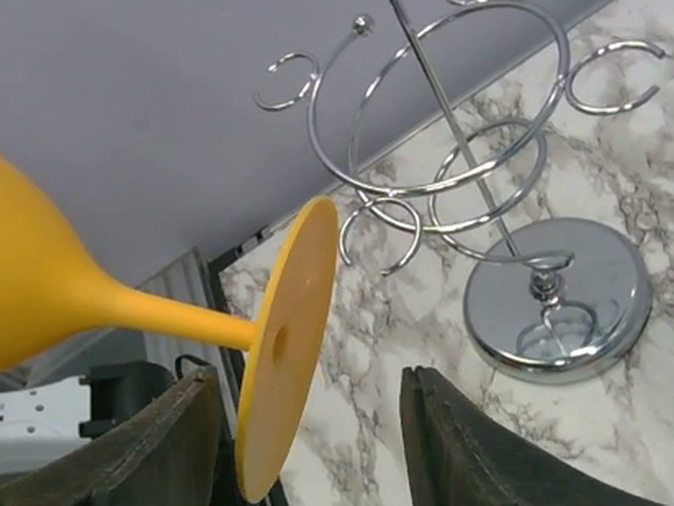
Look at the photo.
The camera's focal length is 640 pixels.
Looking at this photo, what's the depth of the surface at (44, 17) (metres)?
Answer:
0.582 metres
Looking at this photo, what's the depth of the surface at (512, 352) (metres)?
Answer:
0.494 metres
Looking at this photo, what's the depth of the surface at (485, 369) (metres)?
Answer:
0.518 metres
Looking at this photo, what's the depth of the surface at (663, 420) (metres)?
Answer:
0.430 metres
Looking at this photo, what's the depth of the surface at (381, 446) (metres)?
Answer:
0.524 metres
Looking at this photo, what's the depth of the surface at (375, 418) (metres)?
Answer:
0.542 metres
